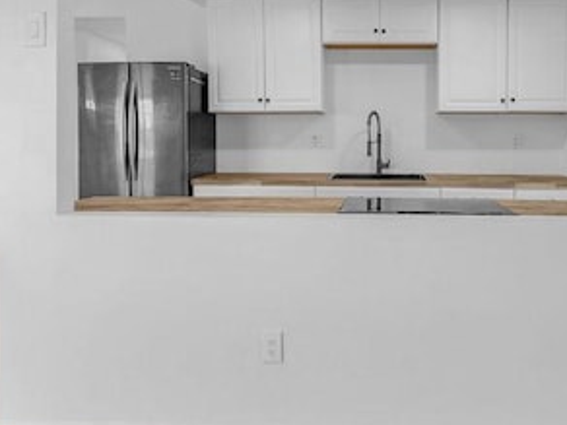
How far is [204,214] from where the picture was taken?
265 cm

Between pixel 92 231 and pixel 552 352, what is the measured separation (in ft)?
6.15

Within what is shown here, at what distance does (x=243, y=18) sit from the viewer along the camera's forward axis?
15.2 ft

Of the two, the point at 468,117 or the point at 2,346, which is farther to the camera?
the point at 468,117

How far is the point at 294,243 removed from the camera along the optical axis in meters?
2.57

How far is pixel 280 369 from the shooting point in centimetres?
263

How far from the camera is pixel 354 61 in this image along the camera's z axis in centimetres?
489

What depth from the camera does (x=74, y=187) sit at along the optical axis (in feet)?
9.24

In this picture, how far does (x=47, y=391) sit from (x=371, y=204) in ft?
4.95

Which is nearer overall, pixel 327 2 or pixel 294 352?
pixel 294 352

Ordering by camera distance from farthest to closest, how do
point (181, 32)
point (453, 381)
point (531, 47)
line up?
point (181, 32) → point (531, 47) → point (453, 381)

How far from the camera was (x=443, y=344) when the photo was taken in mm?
2509

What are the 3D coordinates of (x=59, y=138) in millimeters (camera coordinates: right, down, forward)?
(-886, -305, 2654)

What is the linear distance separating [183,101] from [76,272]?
6.35 ft

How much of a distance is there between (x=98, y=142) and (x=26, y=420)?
7.09ft

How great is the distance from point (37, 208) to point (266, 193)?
6.75 ft

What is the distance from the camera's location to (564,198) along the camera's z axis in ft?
13.4

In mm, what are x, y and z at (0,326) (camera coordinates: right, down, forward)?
(-1120, 446, 2782)

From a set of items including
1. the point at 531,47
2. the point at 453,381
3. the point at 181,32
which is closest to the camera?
the point at 453,381

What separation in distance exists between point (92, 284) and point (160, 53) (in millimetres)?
3048

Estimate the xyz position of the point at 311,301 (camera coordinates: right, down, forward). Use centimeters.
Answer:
(12, 35, 258)

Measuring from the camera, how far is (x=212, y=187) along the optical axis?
179 inches

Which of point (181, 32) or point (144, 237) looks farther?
point (181, 32)
